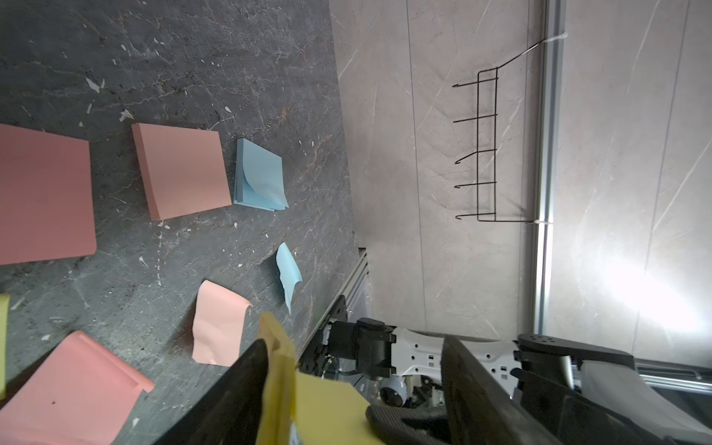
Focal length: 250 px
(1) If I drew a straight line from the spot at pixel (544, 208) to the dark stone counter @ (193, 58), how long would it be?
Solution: 70.2 cm
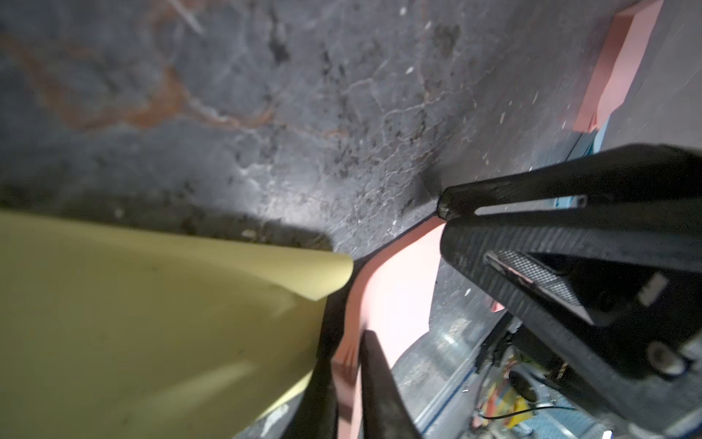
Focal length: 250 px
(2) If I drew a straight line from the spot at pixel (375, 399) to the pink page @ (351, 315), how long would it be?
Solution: 2.2 cm
